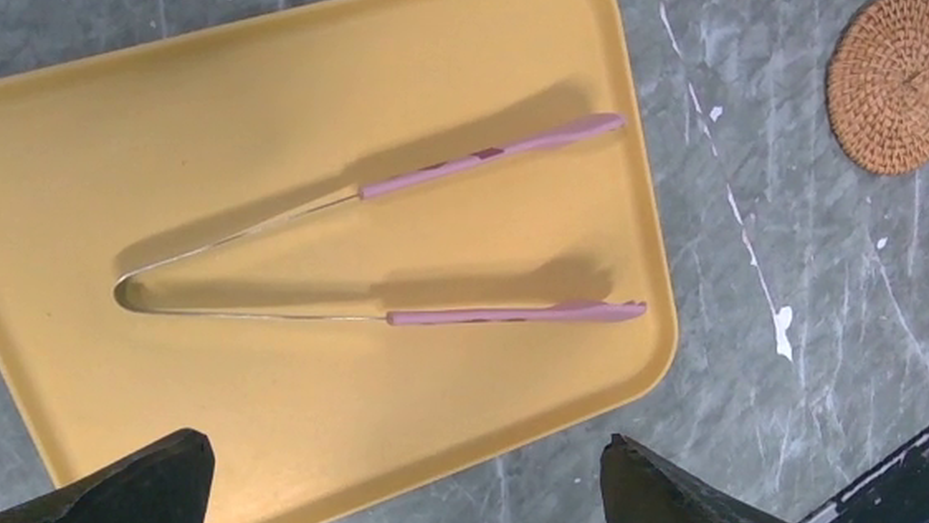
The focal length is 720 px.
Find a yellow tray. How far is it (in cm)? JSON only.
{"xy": [114, 156], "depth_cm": 29.5}
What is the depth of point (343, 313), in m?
0.336
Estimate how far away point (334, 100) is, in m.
0.315
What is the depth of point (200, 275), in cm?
31.4
